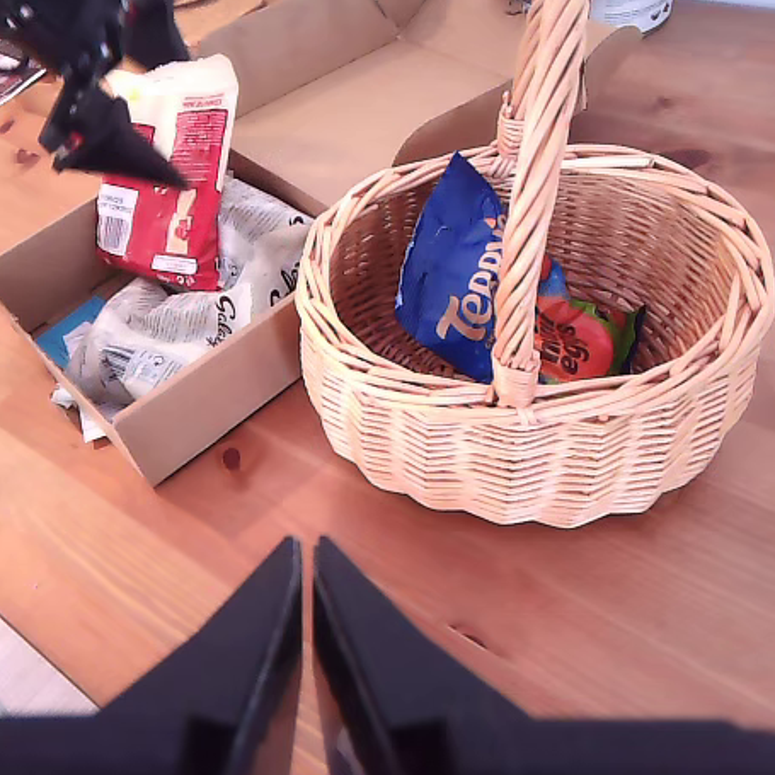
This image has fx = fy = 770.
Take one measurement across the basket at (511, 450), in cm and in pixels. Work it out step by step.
True size ≈ 21.6 cm
Edges: (376, 486), (679, 165)
Size in pixels = √((679 - 376)² + (486 - 165)²) = 441 px
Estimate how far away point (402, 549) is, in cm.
41.2
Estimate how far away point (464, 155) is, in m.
0.419
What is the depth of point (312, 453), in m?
0.463
